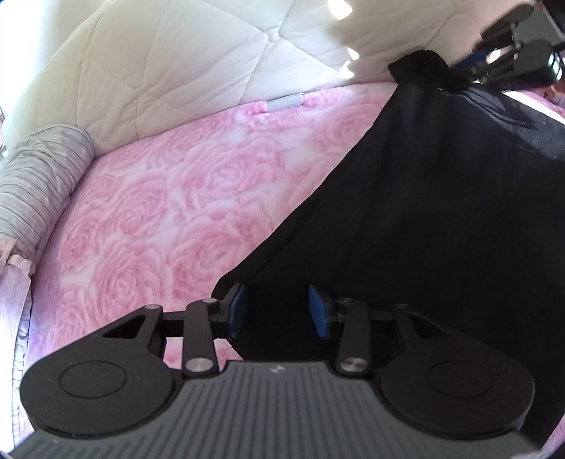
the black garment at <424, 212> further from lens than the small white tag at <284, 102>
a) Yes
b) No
b
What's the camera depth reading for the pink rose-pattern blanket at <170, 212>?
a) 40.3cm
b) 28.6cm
b
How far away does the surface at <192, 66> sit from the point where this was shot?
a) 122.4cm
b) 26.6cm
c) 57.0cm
b
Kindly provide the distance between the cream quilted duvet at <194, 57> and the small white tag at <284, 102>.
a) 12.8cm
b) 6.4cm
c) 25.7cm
a
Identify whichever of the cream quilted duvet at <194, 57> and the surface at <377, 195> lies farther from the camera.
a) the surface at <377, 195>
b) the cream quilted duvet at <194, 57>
b
